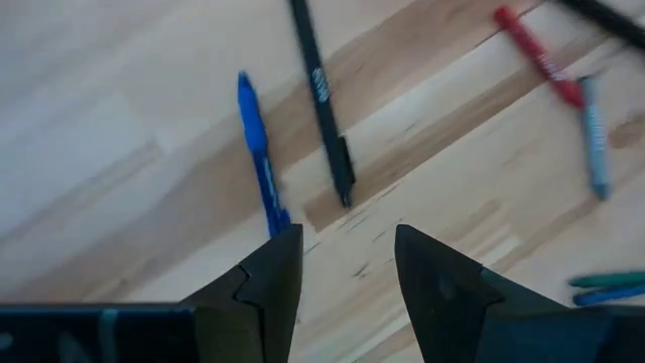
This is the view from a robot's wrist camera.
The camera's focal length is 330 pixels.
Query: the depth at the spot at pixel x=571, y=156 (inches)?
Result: It's 8.7 in away.
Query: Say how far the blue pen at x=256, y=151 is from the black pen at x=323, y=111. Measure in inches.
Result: Roughly 1.8 in.
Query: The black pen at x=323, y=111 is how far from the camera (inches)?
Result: I'd say 7.5 in.
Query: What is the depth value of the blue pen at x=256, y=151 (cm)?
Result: I'd say 18.7 cm.
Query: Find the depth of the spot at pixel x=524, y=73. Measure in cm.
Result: The camera is 21.0 cm from the spot at pixel x=524, y=73.
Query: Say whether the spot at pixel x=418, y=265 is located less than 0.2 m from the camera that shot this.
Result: yes
